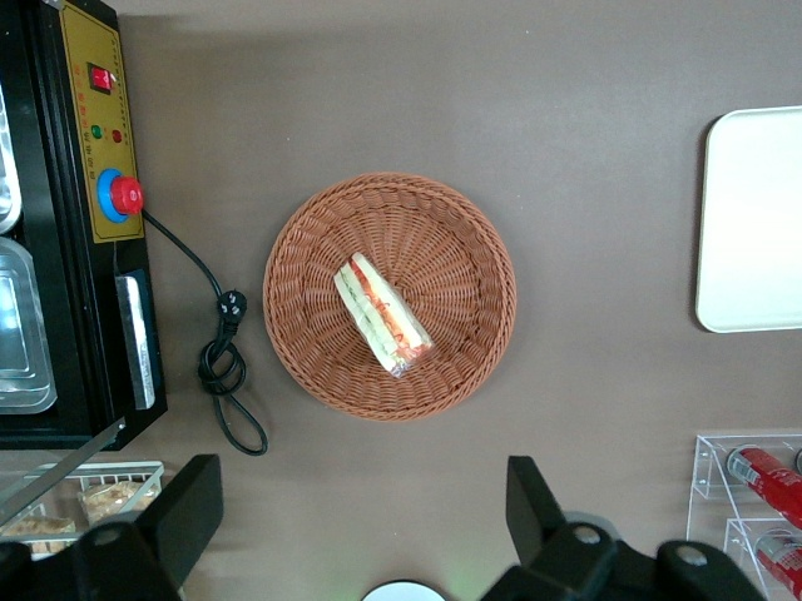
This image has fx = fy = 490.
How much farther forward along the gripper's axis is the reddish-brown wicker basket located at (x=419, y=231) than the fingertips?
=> 43.5 cm
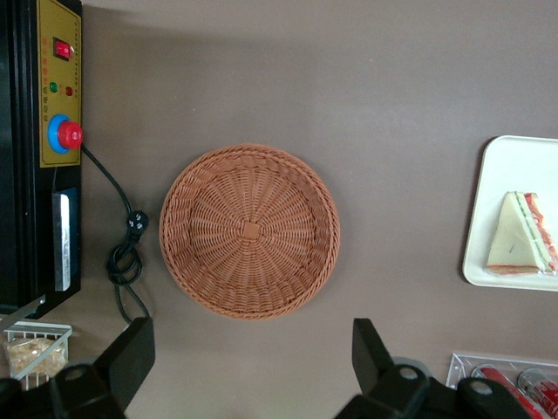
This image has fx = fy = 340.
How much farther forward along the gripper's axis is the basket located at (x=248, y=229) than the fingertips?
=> 42.0 cm
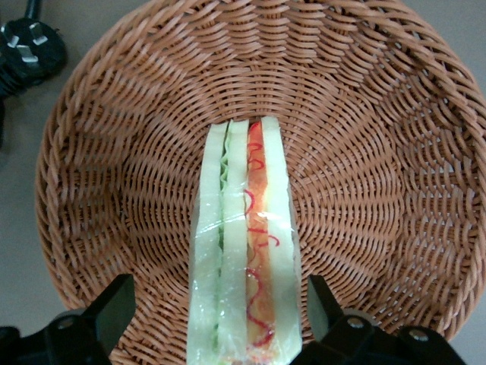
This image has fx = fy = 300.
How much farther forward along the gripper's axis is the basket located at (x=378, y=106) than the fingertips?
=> 6.2 cm
